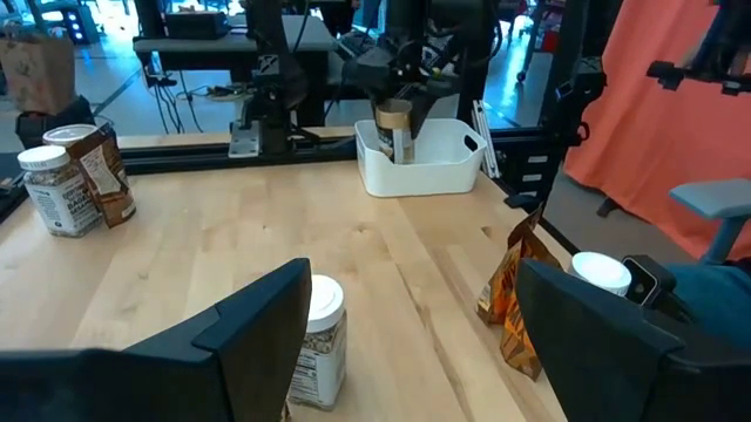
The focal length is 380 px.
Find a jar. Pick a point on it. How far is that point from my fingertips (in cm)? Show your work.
Where the fingertips would meet: at (414, 281), depth ≈ 11.0 cm
Jar: at (53, 179), depth ≈ 43.2 cm
Forward = object depth - fingertip depth = 43.2 - 11.0 = 32.2 cm
Right of the fingertips ≈ -38.4 cm
Down from the fingertips ≈ -6.0 cm
Distance = sqrt(forward^2 + right^2 + down^2) = sqrt(32.2^2 + (-38.4)^2 + (-6.0)^2) = 50.5 cm
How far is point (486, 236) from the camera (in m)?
0.521
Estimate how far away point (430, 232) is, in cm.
52.2
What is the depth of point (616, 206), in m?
2.159
